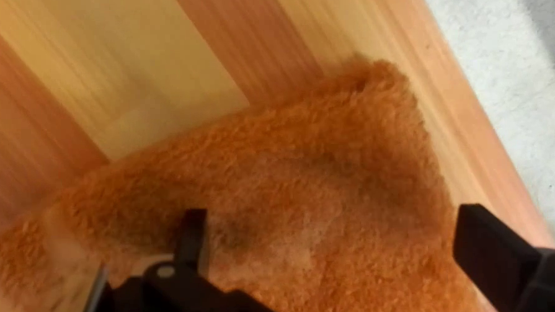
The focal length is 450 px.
range to the point at (168, 238) (centimetres) = 16.4
the point at (433, 191) distance from lens (centimetres) = 18.1
the point at (119, 214) observed depth (centimetres) = 16.0
